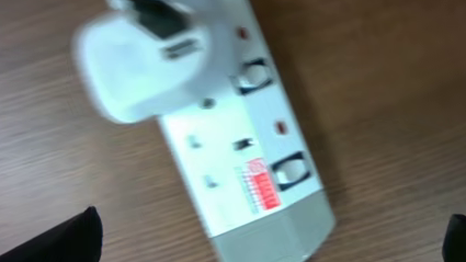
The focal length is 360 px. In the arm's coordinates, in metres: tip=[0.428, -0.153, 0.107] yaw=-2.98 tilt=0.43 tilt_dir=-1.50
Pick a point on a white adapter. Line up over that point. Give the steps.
White adapter: pixel (194, 78)
Going straight down, the gripper lands at: (266, 167)
Offset right in the picture ~ -0.031 m
Offset up in the picture ~ 0.044 m
Picture right, in the arm's axes = (cos(yaw), sin(yaw)) = (cos(-2.98), sin(-2.98)) = (-0.987, -0.161)
Picture up, in the arm's axes = (-sin(yaw), cos(yaw)) = (0.161, -0.987)
Move = offset right * picture right + offset up * picture up = -0.031 * (-0.987, -0.161) + 0.044 * (0.161, -0.987) = (0.038, -0.038) m
Goal = tip + move = (0.428, -0.153) + (0.038, -0.038) = (0.466, -0.191) m
Distance to move = sqrt(0.038**2 + (-0.038)**2) = 0.054 m
Already lined up (within 0.02 m)? 0.054 >= 0.02, so no
